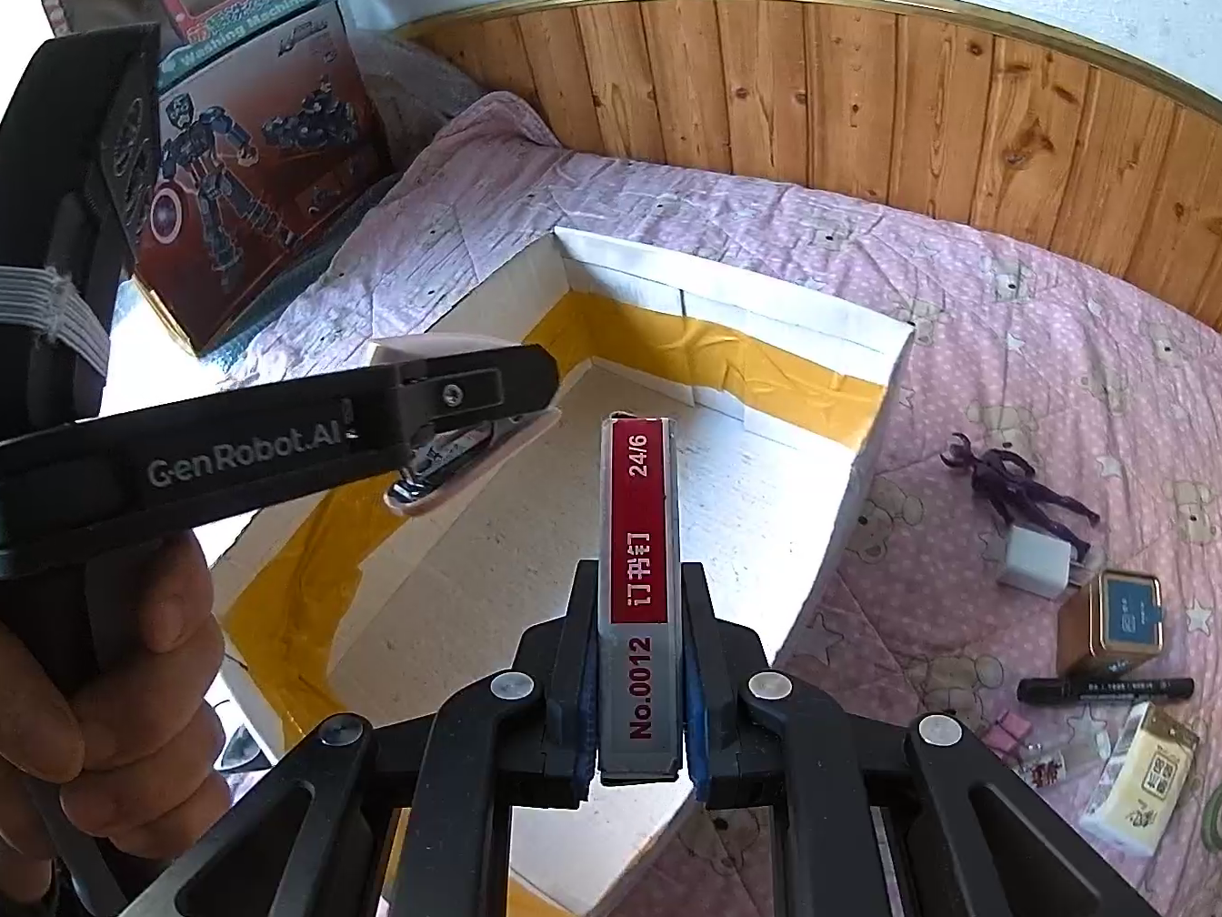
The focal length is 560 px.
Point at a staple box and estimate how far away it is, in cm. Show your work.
Position in the image: (640, 590)
Endpoints: (598, 599), (678, 599)
Apparent size = 678 - 598 = 80 px
True size ≈ 1.4 cm
Depth = focal length * true size / apparent size = 560 * 1.4 / 80 = 9.8 cm
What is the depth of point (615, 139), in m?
0.644
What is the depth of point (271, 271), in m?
0.646
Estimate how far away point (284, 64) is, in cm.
52.6
